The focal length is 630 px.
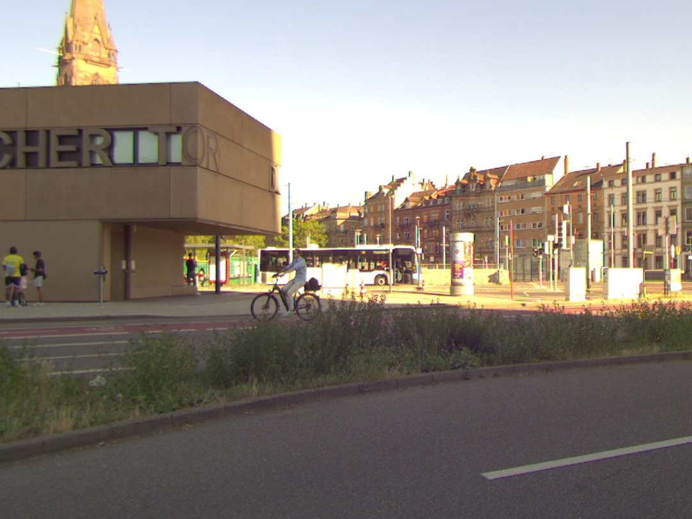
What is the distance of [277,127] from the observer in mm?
31757

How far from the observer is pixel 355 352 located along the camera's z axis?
767cm

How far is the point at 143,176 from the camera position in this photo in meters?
23.4

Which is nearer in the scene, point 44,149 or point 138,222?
point 44,149

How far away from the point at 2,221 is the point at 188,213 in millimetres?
6963

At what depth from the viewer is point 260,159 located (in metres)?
29.3

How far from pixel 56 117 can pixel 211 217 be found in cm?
629

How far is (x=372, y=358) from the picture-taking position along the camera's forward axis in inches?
292

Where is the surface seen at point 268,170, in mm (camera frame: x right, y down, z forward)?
(-3533, -3990, 30298)

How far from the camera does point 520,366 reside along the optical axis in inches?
317

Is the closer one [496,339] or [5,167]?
[496,339]

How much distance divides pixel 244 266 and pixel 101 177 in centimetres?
3240

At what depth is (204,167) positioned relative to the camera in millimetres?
23691

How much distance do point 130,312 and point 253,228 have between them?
11725mm

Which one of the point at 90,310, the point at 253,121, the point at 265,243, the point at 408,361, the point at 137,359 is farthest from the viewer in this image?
the point at 265,243

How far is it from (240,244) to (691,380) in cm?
3987

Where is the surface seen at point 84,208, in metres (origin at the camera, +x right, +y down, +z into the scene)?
(-9.16, -1.75, 23.88)

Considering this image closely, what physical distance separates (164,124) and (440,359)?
18076mm

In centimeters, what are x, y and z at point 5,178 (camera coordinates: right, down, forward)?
(-1213, -285, 2463)

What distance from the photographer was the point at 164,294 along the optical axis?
26591mm

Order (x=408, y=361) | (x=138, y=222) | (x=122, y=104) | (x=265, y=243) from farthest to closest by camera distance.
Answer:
(x=265, y=243) > (x=138, y=222) > (x=122, y=104) > (x=408, y=361)

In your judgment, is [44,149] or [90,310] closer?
[90,310]

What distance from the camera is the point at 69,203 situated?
78.8 feet
